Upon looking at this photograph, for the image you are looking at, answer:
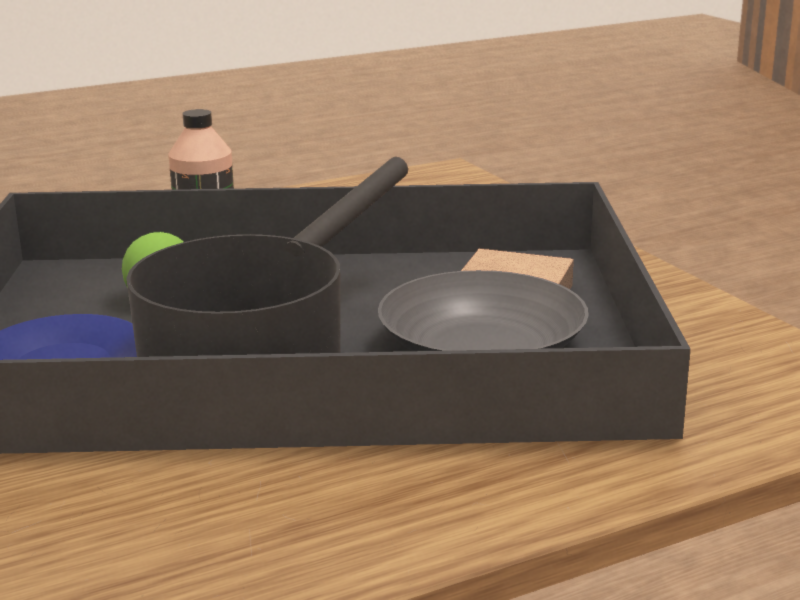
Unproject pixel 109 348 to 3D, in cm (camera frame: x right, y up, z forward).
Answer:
(-25.1, -4.2, 107.8)

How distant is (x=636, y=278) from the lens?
1.070 m

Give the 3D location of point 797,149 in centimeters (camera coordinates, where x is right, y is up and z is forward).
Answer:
(144.9, 54.9, 454.8)

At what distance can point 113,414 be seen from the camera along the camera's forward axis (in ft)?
3.018

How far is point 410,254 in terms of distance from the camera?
1293 mm

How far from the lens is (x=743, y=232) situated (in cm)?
374.9

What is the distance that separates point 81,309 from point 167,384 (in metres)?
0.295

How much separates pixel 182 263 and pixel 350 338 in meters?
0.161

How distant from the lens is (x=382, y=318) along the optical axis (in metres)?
1.051

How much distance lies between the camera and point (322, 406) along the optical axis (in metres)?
0.921

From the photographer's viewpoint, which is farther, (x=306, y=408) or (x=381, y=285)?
(x=381, y=285)

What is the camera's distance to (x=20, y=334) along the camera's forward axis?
3.571 ft

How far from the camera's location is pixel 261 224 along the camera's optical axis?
128.2 centimetres

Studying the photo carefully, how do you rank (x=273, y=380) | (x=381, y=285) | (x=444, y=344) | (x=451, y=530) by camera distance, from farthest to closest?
(x=381, y=285)
(x=444, y=344)
(x=273, y=380)
(x=451, y=530)

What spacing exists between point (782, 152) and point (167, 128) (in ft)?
7.681

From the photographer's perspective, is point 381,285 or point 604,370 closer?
point 604,370

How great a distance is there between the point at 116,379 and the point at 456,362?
248 millimetres
